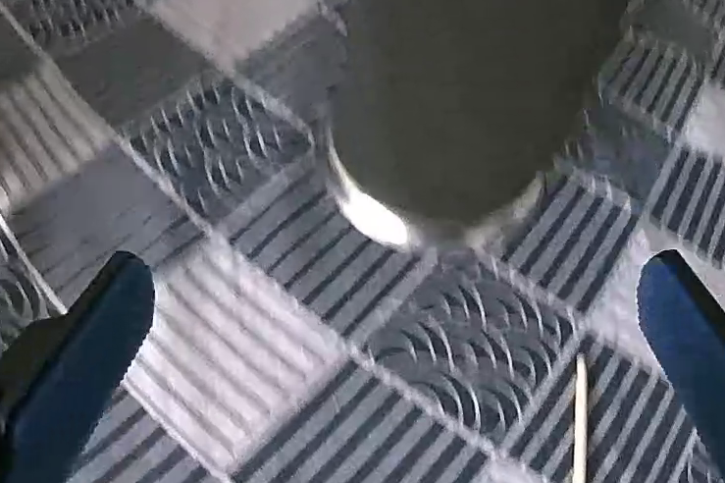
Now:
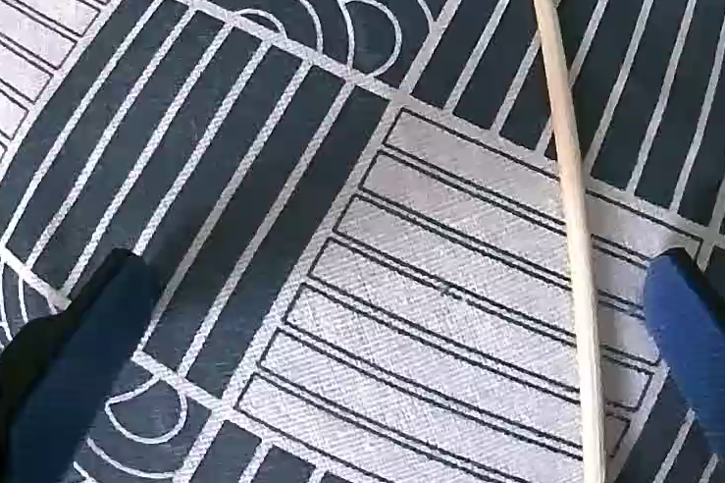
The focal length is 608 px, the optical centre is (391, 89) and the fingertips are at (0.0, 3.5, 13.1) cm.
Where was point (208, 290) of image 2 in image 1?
out of view
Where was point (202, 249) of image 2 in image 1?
out of view
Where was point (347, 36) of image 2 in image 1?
[475, 416]
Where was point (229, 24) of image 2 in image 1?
[407, 396]
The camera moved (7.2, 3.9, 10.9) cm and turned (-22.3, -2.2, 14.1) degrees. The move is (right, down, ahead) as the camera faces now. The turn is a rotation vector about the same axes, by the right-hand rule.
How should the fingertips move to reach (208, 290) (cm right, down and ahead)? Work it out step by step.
Match in image 1: out of view, so can't triangulate
Estimated depth ≈ 11.4 cm
Right of the camera ≈ -3.7 cm
Down from the camera ≈ 4.1 cm
Offset = (right, down, depth) - fingertips = (-3.7, 4.1, 11.4) - (0.0, 3.5, 13.1) = (-3.7, 0.6, -1.7) cm
Would the fingertips close on that exact spot? maybe
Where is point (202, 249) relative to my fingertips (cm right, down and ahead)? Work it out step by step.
Match in image 1: out of view, so can't triangulate
Estimated depth ≈ 11.7 cm
Right of the camera ≈ -3.9 cm
Down from the camera ≈ 3.3 cm
Offset = (right, down, depth) - fingertips = (-3.9, 3.3, 11.7) - (0.0, 3.5, 13.1) = (-3.9, -0.2, -1.4) cm
Would the fingertips close on that exact spot? maybe
